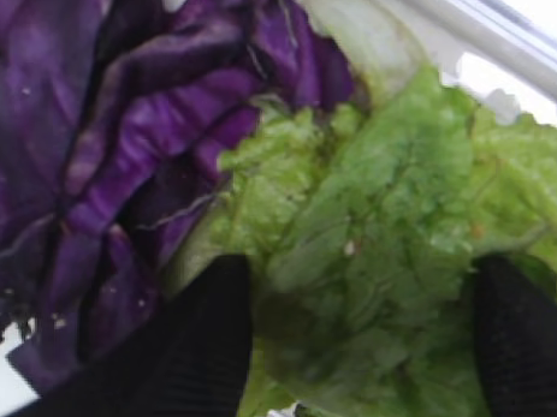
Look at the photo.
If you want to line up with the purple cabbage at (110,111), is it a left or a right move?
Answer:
Horizontally, the purple cabbage at (110,111) is offset from the gripper to the left.
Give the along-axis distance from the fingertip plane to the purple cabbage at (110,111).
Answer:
The remaining forward travel before the fingers are even with the purple cabbage at (110,111) is 0.019 m.
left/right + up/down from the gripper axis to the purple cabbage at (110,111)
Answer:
To line the gripper up with the purple cabbage at (110,111) in its own frame, it should move 0.053 m left and 0.035 m up.
